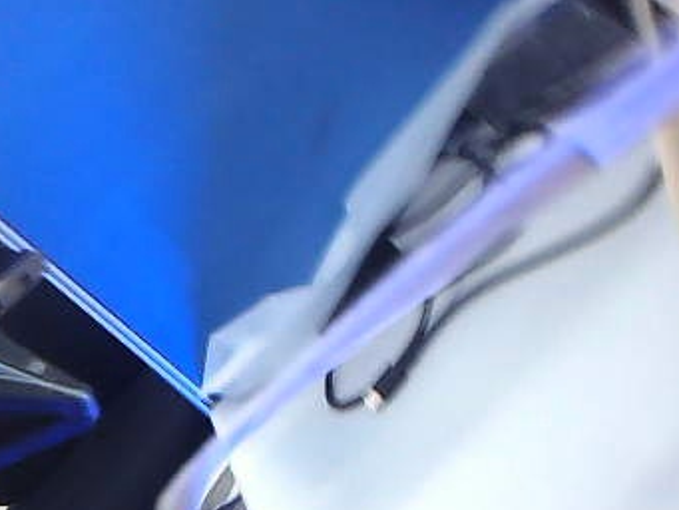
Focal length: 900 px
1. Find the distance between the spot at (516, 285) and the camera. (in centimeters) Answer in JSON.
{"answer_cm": 44.6}
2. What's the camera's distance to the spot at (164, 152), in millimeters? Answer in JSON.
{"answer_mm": 579}
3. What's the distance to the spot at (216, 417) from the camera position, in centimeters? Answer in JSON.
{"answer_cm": 59.7}
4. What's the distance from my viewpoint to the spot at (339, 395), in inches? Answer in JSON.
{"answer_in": 19.6}
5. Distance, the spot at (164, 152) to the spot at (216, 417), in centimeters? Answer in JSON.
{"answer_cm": 17.8}
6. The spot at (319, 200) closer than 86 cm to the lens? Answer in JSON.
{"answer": true}
